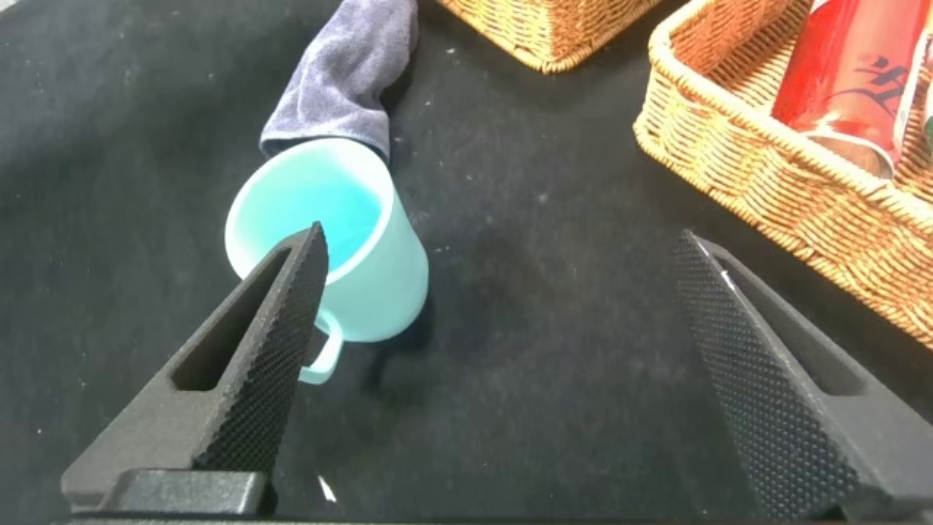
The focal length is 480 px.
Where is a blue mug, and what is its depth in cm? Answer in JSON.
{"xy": [343, 241], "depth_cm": 27.4}
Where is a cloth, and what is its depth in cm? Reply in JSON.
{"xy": [343, 80], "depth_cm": 32.9}
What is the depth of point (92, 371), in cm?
31.0
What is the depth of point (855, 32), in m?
0.236
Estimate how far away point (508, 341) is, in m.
0.263
